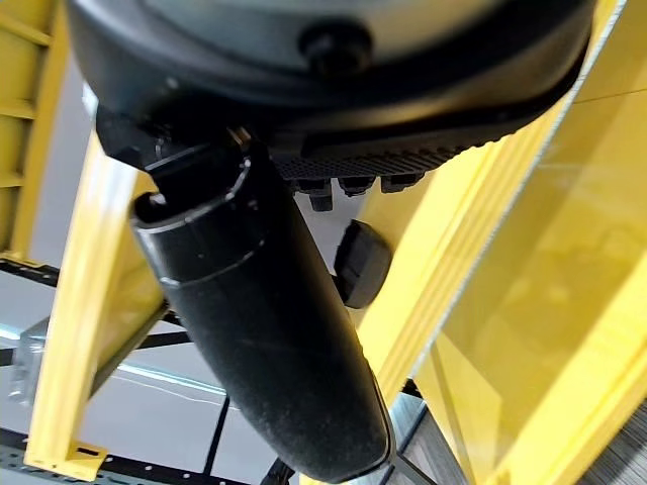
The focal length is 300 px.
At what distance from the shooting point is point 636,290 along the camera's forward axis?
0.464m

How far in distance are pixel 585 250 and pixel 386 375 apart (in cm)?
45.8

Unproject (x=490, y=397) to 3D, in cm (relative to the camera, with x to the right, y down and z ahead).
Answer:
(36.1, 30.8, 65.0)

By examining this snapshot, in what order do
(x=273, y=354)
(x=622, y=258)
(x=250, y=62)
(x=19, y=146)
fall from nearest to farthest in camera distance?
(x=250, y=62) → (x=273, y=354) → (x=622, y=258) → (x=19, y=146)

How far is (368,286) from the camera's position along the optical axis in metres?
0.492

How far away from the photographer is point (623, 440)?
54.5cm

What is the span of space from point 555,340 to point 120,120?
710mm

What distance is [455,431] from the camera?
709 millimetres

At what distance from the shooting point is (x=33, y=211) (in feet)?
2.071

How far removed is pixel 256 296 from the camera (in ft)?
0.214

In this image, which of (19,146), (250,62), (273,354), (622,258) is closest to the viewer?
(250,62)

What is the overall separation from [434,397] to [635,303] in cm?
49.7

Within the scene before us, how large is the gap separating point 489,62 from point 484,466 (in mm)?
789

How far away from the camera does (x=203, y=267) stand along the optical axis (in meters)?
0.062

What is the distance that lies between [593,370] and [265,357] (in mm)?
633

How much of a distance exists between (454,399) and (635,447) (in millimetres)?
321

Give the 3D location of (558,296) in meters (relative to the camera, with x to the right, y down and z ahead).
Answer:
(0.452, 0.083, 0.581)

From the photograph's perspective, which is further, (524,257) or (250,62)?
(524,257)

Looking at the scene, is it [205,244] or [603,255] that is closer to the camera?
[205,244]

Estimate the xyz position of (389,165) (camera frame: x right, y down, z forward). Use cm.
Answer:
(1.7, -2.3, 7.8)

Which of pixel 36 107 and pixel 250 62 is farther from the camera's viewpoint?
pixel 36 107

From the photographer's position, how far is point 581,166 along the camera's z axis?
62.2 cm

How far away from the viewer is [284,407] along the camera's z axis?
77mm
